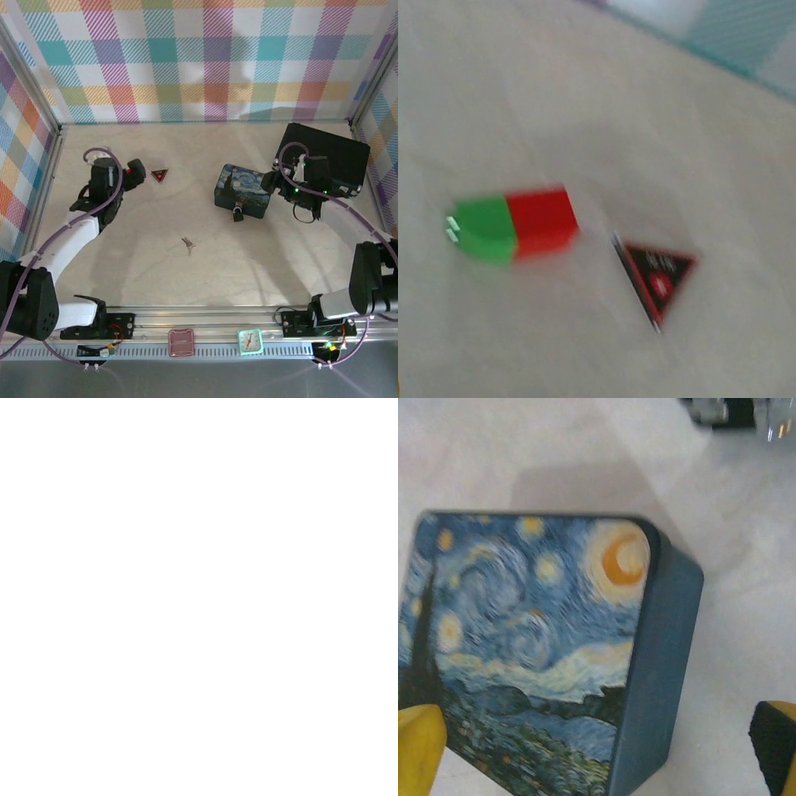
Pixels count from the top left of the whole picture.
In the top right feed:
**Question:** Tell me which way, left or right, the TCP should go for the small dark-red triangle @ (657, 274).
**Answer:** Right.

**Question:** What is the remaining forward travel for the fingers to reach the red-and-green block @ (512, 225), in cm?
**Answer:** 15.4 centimetres.

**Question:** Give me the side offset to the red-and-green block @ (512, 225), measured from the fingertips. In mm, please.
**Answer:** 57 millimetres to the left.

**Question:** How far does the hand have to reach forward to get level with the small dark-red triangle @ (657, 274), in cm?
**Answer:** 17.9 centimetres.

